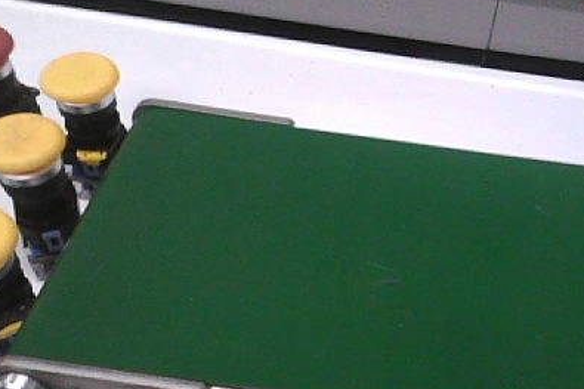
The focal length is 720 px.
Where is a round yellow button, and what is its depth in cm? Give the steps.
Location: (77, 79)
Endpoints: (42, 78), (119, 78)
Apparent size = 119 - 42 = 77 px
Actual size: about 3.7 cm
Distance from the camera = focal length * actual size / apparent size = 720 * 3.7 / 77 = 34.6 cm
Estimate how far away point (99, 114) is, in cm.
37.5
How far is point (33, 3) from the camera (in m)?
0.532
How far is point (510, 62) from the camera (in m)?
0.523
